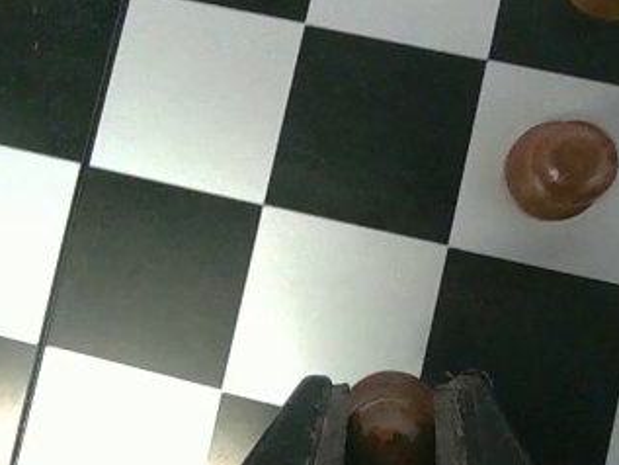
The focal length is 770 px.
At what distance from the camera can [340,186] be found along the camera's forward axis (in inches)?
5.06

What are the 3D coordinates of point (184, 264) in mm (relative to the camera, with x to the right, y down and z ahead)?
(-21, 5, 133)

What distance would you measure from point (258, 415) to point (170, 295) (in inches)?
0.97

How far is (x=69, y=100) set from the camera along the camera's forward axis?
0.449 feet

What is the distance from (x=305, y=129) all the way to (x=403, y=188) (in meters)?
0.02

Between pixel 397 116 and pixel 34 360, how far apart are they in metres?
0.07

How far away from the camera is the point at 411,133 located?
126 millimetres

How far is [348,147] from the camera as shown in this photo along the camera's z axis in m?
0.13

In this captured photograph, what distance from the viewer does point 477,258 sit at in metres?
0.12

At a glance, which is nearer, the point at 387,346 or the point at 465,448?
the point at 465,448

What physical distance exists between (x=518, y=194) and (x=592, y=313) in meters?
0.02

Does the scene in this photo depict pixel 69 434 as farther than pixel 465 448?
Yes

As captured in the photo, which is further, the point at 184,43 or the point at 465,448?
the point at 184,43

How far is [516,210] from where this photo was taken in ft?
0.41

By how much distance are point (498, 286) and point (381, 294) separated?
0.063 ft

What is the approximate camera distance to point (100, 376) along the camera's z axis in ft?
0.45

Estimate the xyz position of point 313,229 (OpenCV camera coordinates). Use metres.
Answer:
(0.001, -0.001, 0.129)

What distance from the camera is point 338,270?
129 mm

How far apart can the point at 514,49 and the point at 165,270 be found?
7.0 centimetres

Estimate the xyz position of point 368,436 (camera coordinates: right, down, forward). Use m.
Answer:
(0.007, 0.022, 0.087)

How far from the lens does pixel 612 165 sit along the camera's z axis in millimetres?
96
